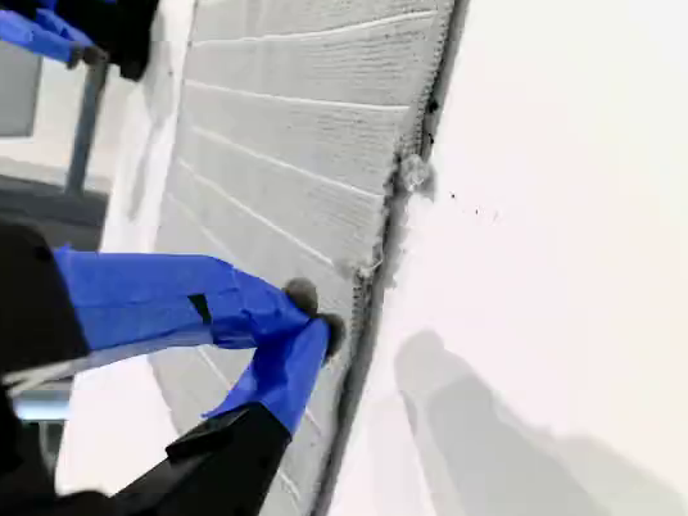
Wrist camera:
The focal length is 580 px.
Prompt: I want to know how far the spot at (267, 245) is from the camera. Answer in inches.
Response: roughly 9.3in

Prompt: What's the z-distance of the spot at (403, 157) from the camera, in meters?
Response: roughly 0.159m

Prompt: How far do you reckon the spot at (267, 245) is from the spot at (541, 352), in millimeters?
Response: roughly 142mm

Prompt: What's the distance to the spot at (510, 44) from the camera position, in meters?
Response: roughly 0.133m

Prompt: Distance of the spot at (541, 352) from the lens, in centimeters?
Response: roughly 11.6cm

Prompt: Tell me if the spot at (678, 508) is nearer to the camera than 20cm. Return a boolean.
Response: true

